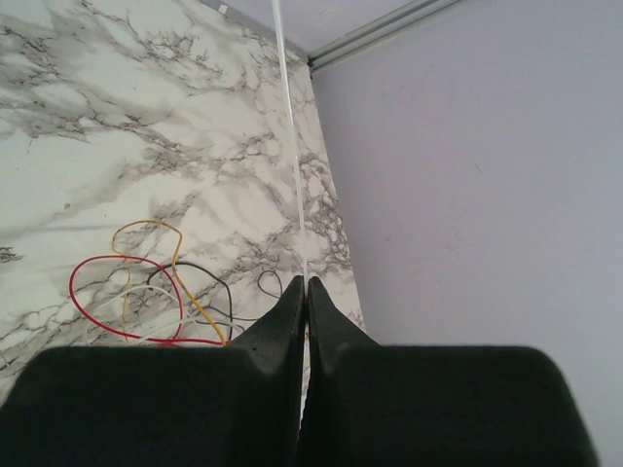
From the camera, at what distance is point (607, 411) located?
64.0cm

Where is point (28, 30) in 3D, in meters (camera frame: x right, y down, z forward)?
(-0.240, -0.174, 0.321)

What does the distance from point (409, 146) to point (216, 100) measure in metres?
0.412

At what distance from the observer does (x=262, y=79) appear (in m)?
0.615

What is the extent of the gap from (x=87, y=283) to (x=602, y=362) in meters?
0.771

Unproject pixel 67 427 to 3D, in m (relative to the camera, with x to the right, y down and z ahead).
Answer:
(-0.019, 0.015, 0.030)

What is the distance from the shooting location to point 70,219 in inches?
12.67

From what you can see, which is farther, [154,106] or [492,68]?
[492,68]

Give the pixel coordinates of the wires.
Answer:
[148,287]

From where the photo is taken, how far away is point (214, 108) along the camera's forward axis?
0.503 metres

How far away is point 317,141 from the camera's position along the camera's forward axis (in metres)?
0.738

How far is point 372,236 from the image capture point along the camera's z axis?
2.703 ft

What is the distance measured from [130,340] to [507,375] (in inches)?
14.69

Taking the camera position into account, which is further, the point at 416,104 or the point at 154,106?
the point at 416,104

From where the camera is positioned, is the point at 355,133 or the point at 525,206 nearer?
the point at 525,206

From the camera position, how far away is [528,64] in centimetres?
64.5

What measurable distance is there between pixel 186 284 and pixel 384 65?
0.608m

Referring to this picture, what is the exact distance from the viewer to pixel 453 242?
74.1cm
